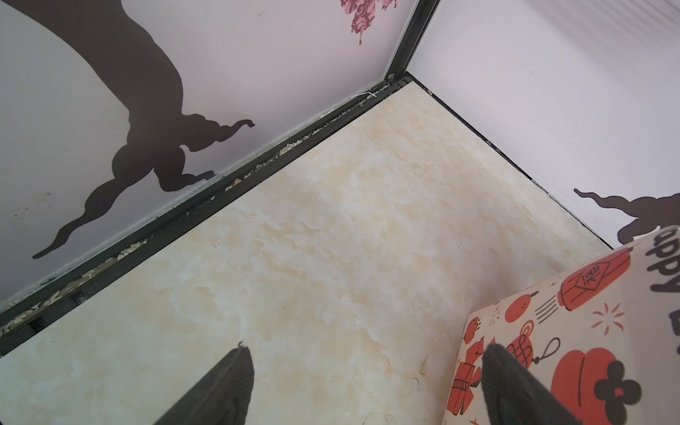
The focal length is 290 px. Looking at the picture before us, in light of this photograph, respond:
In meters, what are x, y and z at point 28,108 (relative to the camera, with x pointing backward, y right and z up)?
(-0.214, -0.212, 0.067)

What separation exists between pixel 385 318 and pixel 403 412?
0.291 feet

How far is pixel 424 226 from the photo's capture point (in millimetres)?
429

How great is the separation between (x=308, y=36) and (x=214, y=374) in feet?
1.274

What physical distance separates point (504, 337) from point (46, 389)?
1.247 ft

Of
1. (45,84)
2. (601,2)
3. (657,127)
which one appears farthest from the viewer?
(657,127)

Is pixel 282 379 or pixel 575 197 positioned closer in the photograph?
pixel 282 379

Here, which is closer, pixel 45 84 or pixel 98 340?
pixel 45 84

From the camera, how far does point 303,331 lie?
31.3cm

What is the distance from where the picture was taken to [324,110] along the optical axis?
21.42 inches

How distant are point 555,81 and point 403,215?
0.393 meters

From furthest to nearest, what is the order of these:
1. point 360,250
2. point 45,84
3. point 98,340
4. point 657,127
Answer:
point 657,127 → point 360,250 → point 98,340 → point 45,84

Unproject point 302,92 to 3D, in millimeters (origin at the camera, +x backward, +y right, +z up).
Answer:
(-450, -57, 177)

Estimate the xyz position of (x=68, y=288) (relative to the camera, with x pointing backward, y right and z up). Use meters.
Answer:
(-0.299, -0.257, -0.068)

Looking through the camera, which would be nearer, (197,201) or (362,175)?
(197,201)

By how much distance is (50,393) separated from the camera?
9.71 inches

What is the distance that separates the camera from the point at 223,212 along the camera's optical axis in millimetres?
351

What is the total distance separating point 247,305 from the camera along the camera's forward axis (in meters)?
0.311

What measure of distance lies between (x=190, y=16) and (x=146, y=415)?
311 millimetres

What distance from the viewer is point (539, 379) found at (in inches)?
7.76

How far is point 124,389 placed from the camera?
0.258 meters

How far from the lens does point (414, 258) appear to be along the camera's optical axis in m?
0.397

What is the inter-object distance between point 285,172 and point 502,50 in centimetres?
47.6
